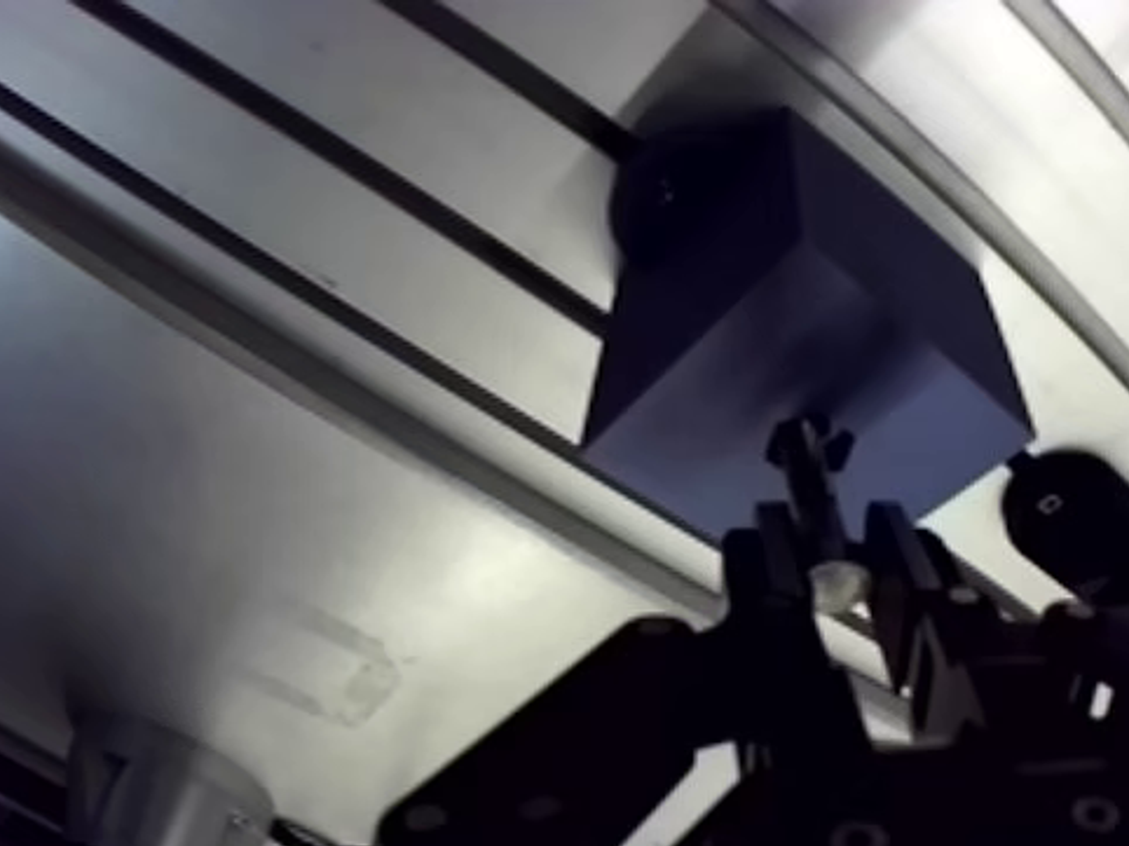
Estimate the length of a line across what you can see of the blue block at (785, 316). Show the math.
True size ≈ 10.0 cm
Opposite edges: (605, 335), (987, 296)
Size in pixels = √((987 - 605)² + (335 - 296)²) = 384 px
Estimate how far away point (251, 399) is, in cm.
27.5
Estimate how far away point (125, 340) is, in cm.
26.3
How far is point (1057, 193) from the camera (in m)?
0.221
